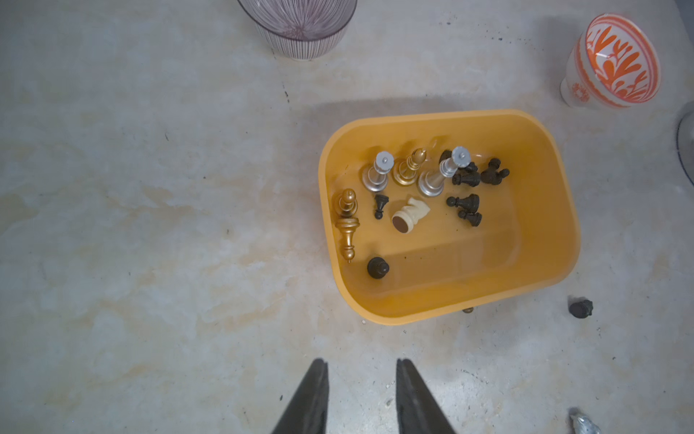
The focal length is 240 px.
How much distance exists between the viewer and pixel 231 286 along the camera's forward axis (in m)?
0.230

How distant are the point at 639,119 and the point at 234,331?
0.611m

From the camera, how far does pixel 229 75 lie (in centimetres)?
26.8

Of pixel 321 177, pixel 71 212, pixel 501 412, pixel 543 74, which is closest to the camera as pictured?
pixel 321 177

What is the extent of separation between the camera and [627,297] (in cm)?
29.9

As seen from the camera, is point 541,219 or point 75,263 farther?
point 541,219

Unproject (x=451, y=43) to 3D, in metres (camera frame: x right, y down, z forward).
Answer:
(0.138, -0.214, 0.326)

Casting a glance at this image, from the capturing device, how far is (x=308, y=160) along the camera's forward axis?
26.5cm

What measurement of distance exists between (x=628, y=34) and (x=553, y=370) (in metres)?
0.406

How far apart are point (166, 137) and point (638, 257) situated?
58.6 centimetres

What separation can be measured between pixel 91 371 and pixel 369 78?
14.73 inches

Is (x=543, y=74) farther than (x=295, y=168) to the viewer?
Yes

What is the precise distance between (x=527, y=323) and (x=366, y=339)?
190mm

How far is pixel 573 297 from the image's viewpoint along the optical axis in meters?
0.286

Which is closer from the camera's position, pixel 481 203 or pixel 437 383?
pixel 437 383

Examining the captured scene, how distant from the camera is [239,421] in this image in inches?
8.25

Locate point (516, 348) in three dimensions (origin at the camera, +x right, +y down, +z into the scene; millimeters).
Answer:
(191, 138, 262)

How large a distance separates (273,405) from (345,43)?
0.368 m

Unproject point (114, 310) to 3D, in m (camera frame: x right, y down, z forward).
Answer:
(-0.200, 0.076, 0.212)

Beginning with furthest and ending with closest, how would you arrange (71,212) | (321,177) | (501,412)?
(501,412) > (71,212) > (321,177)

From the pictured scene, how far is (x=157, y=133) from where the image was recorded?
0.245 metres

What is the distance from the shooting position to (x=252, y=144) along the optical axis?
0.846 ft

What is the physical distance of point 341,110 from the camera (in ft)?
0.925
